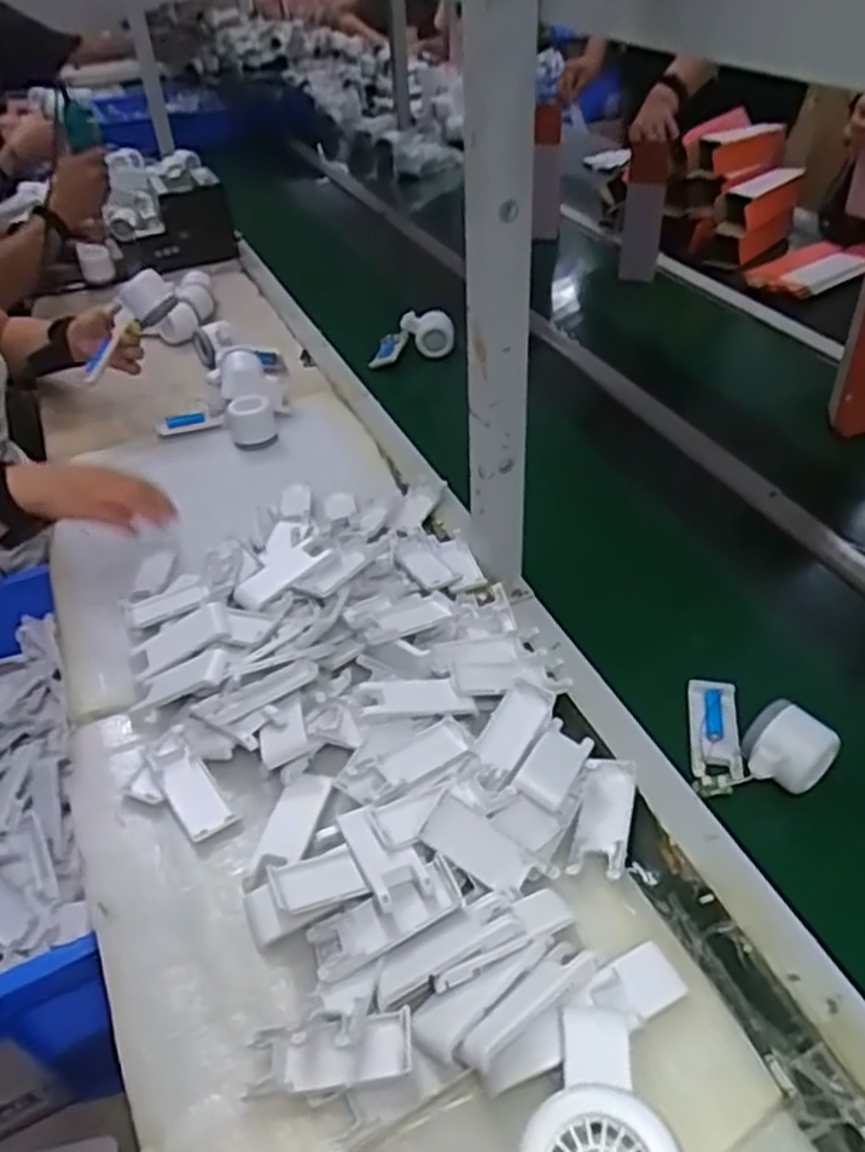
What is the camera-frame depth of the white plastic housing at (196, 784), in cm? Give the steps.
Edges: (159, 739), (216, 835)
True span across the line of sight ≈ 9.0 cm
Span in pixels = √((216 − 159)² + (835 − 739)²) = 112 px
Focal length ≈ 820 px
Distance from the camera = focal length × true span ÷ span in pixels = 820 × 9.0 ÷ 112 = 65.9 cm
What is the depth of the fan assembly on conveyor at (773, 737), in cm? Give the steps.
Edges: (689, 737), (840, 738)
True span across the line of sight ≈ 12.4 cm
Span in pixels = √((840 − 689)² + (738 − 737)²) = 151 px
Distance from the camera = focal length × true span ÷ span in pixels = 820 × 12.4 ÷ 151 = 67.3 cm
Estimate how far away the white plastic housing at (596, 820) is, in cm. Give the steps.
Edges: (628, 762), (608, 878)
True span across the line of sight ≈ 9.0 cm
Span in pixels = √((628 − 608)² + (878 − 762)²) = 118 px
Distance from the camera = focal length × true span ÷ span in pixels = 820 × 9.0 ÷ 118 = 62.5 cm
